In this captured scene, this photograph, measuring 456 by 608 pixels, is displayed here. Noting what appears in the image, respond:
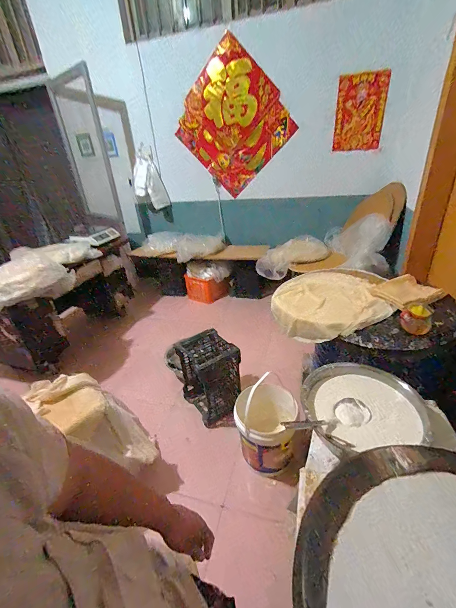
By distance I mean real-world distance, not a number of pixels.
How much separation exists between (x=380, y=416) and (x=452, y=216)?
4.836 ft

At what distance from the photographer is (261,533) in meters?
1.24

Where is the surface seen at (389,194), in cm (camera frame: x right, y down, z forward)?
(127.0, -86.2, 222.8)

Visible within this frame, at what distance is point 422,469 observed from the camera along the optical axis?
56.8 cm

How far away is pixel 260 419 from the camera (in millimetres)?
1476

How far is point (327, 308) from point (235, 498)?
1.03m

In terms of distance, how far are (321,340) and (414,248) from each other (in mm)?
1415

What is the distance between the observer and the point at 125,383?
2059 mm

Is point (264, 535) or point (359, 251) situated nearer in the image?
point (264, 535)

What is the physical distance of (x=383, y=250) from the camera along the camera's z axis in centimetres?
232.0

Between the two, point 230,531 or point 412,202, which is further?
point 412,202

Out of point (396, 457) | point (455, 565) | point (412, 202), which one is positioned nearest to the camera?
point (455, 565)

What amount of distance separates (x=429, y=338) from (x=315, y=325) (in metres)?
0.40

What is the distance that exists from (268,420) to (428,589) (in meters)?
1.07

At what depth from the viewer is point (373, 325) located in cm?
112.4

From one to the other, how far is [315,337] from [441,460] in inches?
25.59

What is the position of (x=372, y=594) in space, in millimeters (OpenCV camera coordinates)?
(218, 438, 426)

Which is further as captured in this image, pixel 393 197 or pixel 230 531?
pixel 393 197

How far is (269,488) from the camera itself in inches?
54.21

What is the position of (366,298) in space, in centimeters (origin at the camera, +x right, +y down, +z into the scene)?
(60.9, -2.4, 124.5)

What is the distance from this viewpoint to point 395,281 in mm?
1354

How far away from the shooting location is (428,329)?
101.0cm

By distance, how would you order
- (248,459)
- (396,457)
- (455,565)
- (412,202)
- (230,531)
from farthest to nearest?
(412,202), (248,459), (230,531), (396,457), (455,565)
